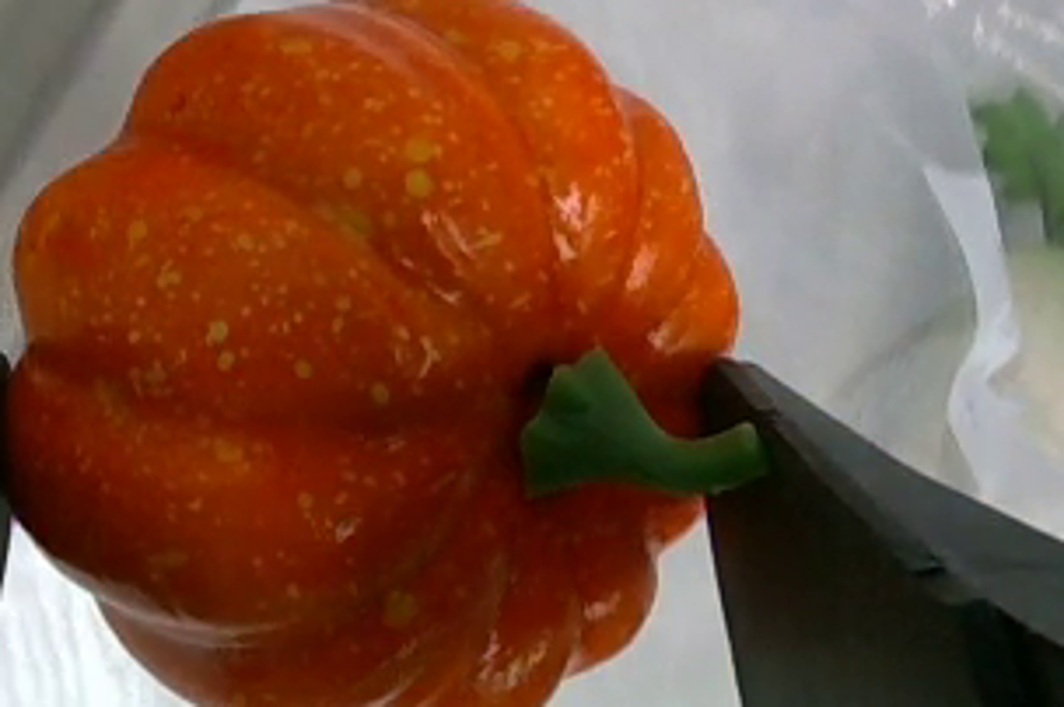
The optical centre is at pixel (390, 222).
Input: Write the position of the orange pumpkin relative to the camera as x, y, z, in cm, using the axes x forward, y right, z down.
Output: 12.4, -0.6, 0.2
